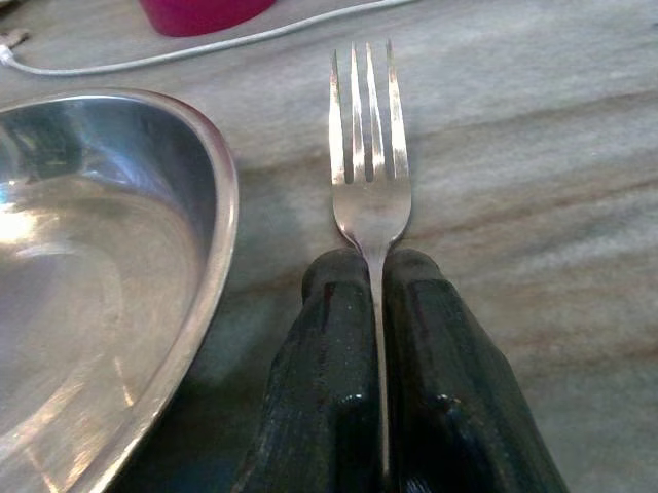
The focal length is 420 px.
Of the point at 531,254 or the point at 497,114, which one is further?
the point at 497,114

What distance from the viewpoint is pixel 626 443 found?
0.246 feet

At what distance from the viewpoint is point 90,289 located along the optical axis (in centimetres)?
12.9

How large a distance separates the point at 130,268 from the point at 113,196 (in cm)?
3.3

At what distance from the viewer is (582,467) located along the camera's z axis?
74mm

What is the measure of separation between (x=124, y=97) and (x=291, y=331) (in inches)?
3.95

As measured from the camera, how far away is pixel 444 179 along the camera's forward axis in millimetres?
124

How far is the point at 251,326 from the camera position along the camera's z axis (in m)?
0.10

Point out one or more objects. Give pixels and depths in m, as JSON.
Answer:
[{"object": "fork", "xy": [372, 211], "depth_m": 0.122}]

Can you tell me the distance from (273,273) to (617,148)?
4.10 inches

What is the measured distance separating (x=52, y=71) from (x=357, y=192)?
22.8 cm

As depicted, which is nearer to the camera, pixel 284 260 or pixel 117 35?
pixel 284 260

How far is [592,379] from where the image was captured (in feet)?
0.27

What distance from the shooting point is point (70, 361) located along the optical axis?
0.374 feet

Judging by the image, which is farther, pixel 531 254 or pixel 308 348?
pixel 531 254

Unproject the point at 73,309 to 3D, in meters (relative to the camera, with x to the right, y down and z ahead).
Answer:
(-0.078, 0.021, 0.125)

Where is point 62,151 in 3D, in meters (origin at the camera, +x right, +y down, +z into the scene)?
(-0.094, -0.032, 0.146)

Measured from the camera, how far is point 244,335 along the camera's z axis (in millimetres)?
104
